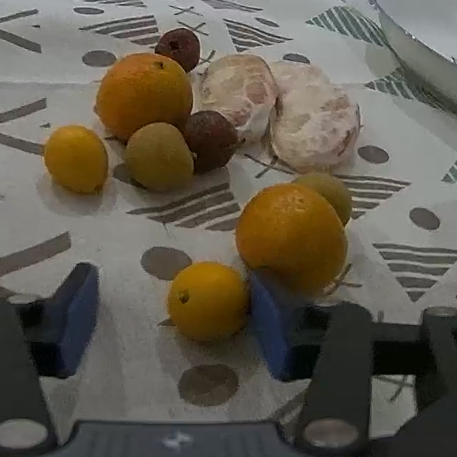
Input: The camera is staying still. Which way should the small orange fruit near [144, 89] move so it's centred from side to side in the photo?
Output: Right.
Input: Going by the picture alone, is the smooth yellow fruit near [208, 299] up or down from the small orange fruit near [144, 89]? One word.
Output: Down.
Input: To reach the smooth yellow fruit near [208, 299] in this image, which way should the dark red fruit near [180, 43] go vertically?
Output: Down.
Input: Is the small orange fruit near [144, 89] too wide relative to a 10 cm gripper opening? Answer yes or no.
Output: No.
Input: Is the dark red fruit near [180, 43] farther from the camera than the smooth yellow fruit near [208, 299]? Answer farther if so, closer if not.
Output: Farther.
